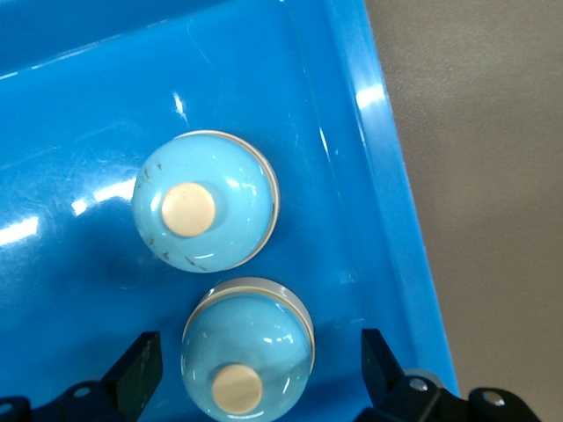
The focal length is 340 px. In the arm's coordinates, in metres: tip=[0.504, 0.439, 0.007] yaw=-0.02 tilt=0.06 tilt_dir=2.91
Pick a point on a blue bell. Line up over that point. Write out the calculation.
Blue bell: at (247, 346)
Spot straight below the gripper: (261, 336)
Offset right in the image ≈ -0.001 m
Offset up in the image ≈ 0.011 m, after correcting for the viewing angle (in raw pixels, the point is below the landing spot)
Image right, in the arm's axes = (cos(yaw), sin(yaw)) = (cos(-0.02), sin(-0.02)) = (1.000, -0.020)
Image up, in the arm's axes = (-sin(yaw), cos(yaw)) = (0.020, 1.000)
Move = offset right · image right + offset up · image up = -0.001 · (1.000, -0.020) + 0.011 · (0.020, 1.000) = (-0.001, 0.011) m
New position = tip + move = (0.504, 0.439) + (-0.001, 0.011) = (0.503, 0.450) m
Distance to move = √((-0.001)² + 0.011²) = 0.011 m
Already lined up (within 0.02 m)? 0.011 < 0.02, so yes
